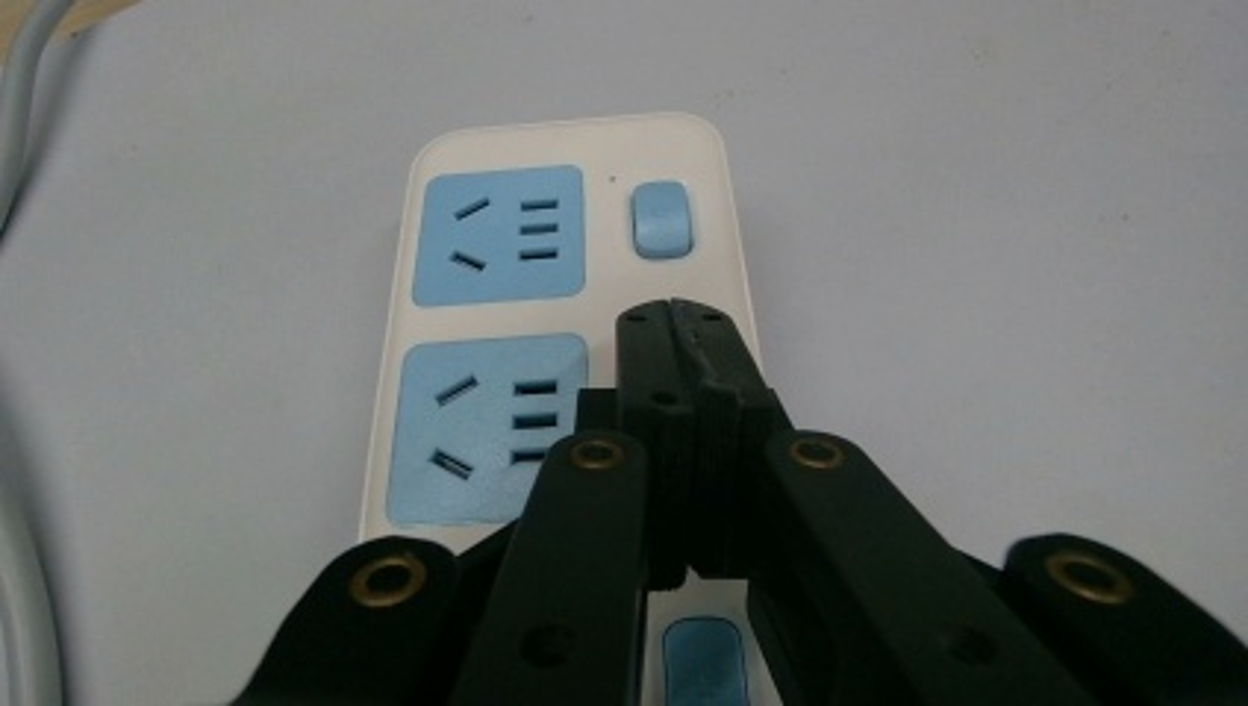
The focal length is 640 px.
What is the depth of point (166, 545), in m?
0.135
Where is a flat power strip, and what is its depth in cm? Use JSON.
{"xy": [560, 295], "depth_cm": 12.3}
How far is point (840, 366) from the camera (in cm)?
14.4
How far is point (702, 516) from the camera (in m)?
0.079
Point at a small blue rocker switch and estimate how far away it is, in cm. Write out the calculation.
Pixel: (660, 219)
Opposite edges: (635, 223), (690, 217)
Size in the image = sqrt((690 - 635)**2 + (223 - 217)**2) = 55 px
Real size ~ 1.1 cm
Depth = focal length * real size / size in the image = 640 * 1.1 / 55 = 12.8 cm
